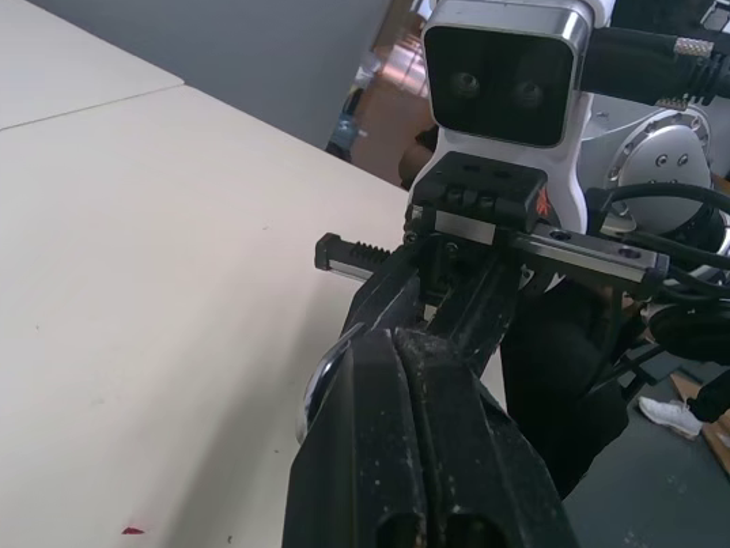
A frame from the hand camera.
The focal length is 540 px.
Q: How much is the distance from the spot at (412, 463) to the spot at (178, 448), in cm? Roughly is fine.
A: Around 17 centimetres
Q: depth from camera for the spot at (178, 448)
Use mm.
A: Around 207 millimetres
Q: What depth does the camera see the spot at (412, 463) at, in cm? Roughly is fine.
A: Around 6 centimetres
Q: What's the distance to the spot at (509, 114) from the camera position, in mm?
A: Around 144 millimetres
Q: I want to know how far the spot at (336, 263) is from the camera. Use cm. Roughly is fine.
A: Around 18 centimetres
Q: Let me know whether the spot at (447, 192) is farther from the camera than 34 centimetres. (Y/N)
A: N
